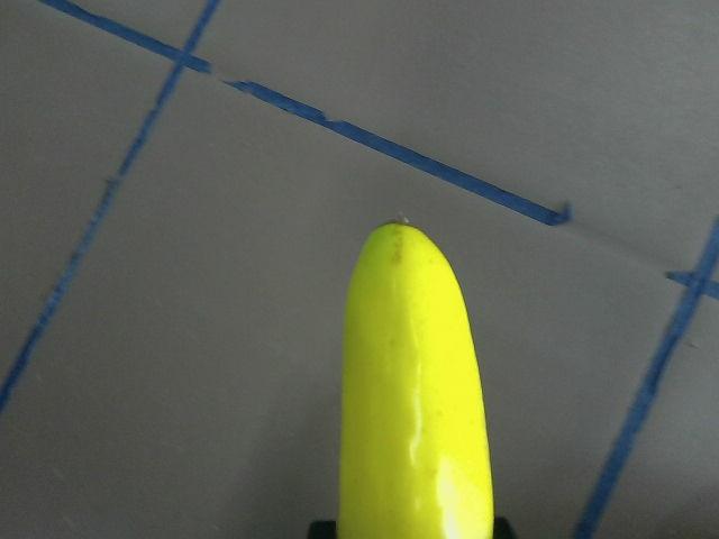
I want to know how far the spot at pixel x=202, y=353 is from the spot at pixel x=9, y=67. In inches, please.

I get 11.7 in.

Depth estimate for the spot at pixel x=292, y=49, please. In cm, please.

I'd say 39.1 cm.

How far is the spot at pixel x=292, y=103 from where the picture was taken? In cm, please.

Estimated at 38.5 cm.

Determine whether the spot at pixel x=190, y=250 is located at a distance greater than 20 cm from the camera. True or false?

true

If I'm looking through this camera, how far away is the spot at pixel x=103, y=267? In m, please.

It's 0.392 m away.

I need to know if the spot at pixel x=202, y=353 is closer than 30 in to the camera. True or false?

true

